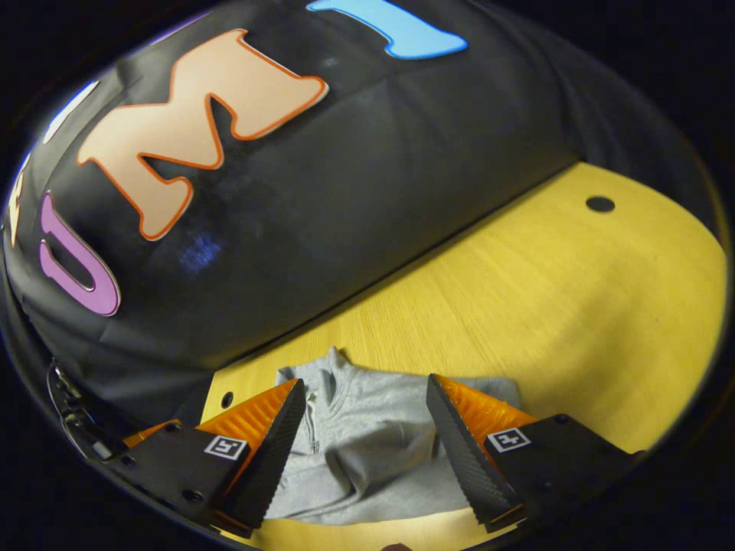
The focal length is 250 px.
How far is the spot at (372, 122) from me, looking through this camera? 27.4 cm
Between the spot at (453, 201) and the spot at (349, 432), what's closest to the camera? The spot at (349, 432)
Give the depth of the spot at (422, 328) relative to the camera. 32.4 cm
So how far away from us is the spot at (370, 350) in this picture? 35.0 cm
What's the camera depth reading for the spot at (380, 438)? 19.5 cm
What depth does the camera see the spot at (367, 227) at? 36.1 cm
